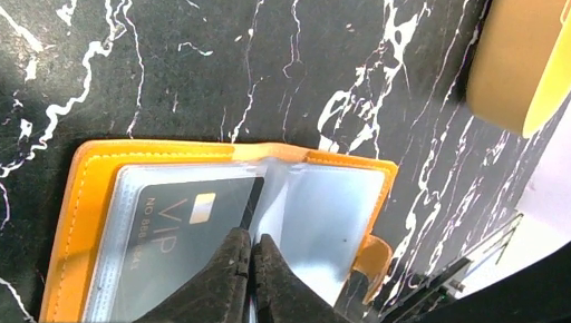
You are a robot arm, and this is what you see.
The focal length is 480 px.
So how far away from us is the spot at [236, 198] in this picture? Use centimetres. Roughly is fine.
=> about 17 cm
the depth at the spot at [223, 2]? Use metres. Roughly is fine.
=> about 0.14 m
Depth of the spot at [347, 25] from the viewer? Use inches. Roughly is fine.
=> about 8 in
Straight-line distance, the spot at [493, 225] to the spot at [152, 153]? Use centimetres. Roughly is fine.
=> about 58 cm
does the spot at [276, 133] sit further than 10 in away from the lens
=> no
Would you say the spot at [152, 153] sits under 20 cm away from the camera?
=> yes
